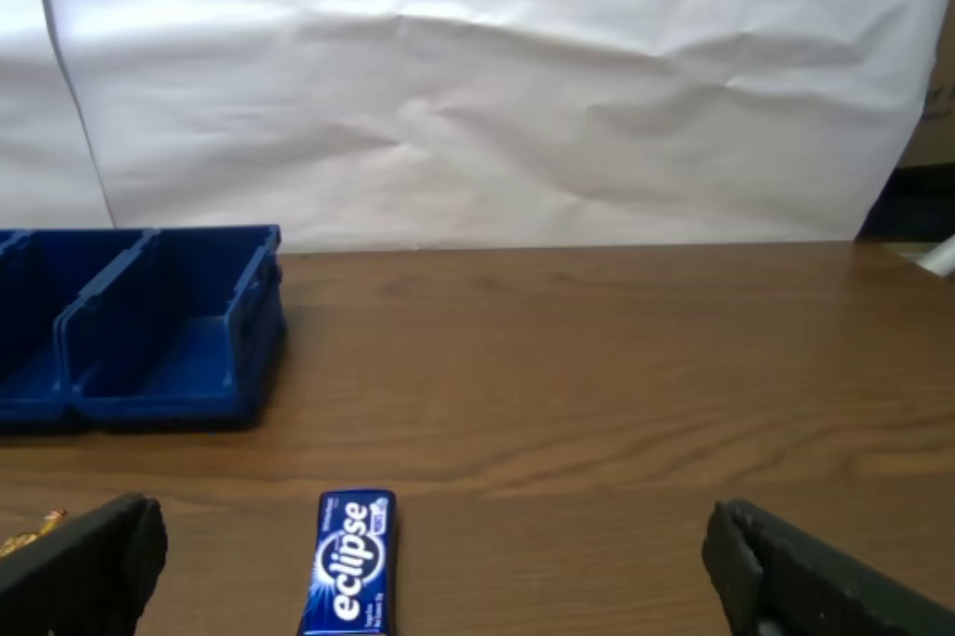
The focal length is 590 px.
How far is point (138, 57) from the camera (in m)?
0.499
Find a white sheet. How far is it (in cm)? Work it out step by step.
Pixel: (496, 118)
Opposite edges: (88, 122), (916, 122)
Size in the image = 916 − 88 = 828 px
Actual size ≈ 80.5 cm
Depth = focal length × actual size ÷ size in the image = 590 × 80.5 ÷ 828 = 57.4 cm
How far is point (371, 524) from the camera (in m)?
0.279
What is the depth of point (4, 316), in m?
0.414
